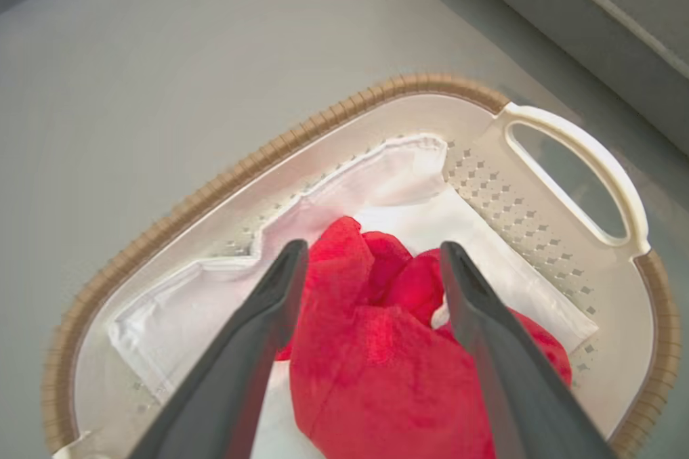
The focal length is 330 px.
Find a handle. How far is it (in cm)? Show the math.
Pixel: (525, 116)
Edge pixels: (514, 103), (648, 242)
Size in the image = √((648 - 514)² + (242 - 103)²) = 193 px
True size ≈ 10.8 cm
Depth = focal length · true size / size in the image = 330 · 10.8 / 193 = 18.5 cm
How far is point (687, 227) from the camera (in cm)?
36.7
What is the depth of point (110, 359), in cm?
16.1
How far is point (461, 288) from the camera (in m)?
0.087
